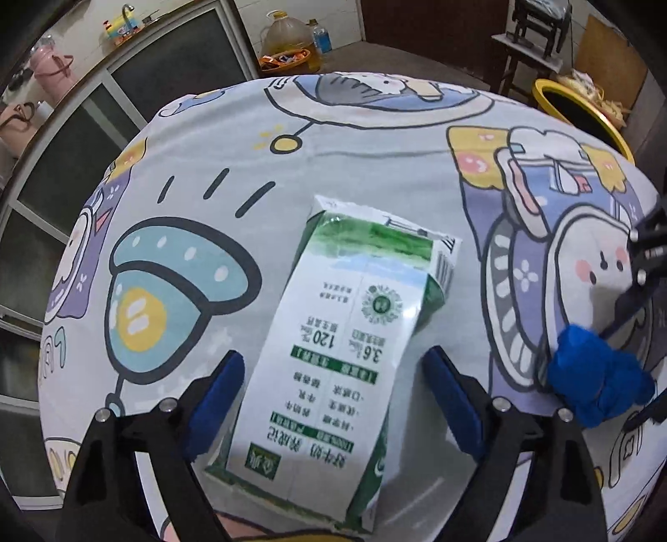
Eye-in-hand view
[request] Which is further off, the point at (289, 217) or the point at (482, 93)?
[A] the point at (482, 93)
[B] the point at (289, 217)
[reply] A
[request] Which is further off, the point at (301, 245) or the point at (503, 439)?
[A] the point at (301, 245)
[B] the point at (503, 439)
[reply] A
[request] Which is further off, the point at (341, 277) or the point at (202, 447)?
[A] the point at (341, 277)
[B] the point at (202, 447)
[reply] A
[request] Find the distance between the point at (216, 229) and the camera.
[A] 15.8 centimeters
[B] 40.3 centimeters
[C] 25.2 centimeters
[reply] A
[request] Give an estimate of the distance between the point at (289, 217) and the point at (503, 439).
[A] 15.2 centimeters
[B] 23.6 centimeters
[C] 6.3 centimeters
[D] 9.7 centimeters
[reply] A
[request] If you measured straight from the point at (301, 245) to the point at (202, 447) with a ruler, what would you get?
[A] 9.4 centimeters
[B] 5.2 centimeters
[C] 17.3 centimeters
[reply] A
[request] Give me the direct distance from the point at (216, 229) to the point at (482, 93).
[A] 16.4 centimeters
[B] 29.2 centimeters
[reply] B
